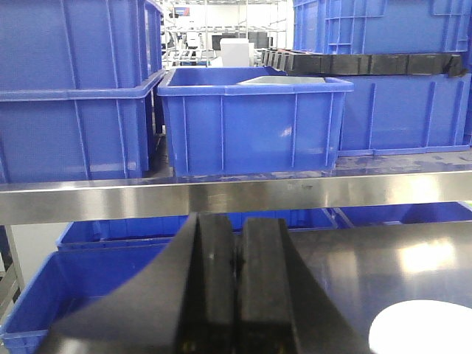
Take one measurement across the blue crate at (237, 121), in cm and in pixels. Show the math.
True span ≈ 30.9 cm
Opposite edges: (166, 122), (340, 120)
Span in the image = √((340 − 166)² + (122 − 120)²) = 174 px
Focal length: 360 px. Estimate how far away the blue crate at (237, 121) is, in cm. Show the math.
Distance from the camera = focal length × true span ÷ span in the image = 360 × 30.9 ÷ 174 = 63.9 cm
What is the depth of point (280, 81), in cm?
72.2
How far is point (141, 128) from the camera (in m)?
0.634
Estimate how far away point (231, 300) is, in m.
0.083
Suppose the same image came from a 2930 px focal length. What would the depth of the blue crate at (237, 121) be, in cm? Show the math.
Distance from the camera = focal length × true span ÷ span in the image = 2930 × 30.9 ÷ 174 = 520.3 cm
